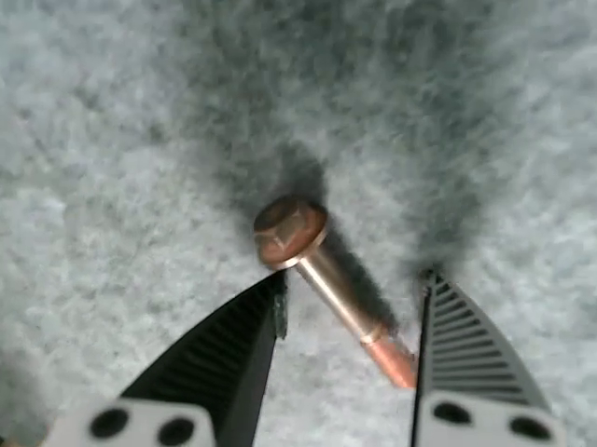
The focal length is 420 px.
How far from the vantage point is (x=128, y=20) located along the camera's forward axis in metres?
0.095

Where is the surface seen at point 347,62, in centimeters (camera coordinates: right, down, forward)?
(1.1, -3.6, 9.3)

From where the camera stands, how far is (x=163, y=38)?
9.6 cm

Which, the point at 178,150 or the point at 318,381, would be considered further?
the point at 318,381

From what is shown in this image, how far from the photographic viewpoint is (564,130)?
9.3 cm

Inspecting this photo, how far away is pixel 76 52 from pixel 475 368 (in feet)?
0.375

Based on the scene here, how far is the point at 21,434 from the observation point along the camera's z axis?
7.14 inches

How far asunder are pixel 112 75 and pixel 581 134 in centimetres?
10.9

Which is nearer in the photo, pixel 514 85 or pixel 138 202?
pixel 514 85

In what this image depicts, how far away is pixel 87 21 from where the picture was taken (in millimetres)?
97

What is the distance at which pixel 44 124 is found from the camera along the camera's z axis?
111mm

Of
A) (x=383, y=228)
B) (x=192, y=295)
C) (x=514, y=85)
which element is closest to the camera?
(x=514, y=85)

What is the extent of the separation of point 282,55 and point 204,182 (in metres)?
0.039

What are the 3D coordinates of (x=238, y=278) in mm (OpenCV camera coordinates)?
(-18, 17, 126)

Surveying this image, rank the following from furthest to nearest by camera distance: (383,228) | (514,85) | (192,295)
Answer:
(192,295) > (383,228) > (514,85)

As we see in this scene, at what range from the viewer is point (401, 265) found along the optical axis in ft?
0.378

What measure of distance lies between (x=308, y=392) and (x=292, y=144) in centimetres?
8.7

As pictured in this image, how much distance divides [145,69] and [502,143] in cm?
8.5

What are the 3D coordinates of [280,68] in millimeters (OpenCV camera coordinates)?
(-4, -35, 96)

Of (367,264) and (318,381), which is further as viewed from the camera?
(318,381)

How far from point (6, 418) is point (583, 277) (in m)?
0.220

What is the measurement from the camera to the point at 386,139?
100 mm

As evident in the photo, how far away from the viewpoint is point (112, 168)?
11.4cm
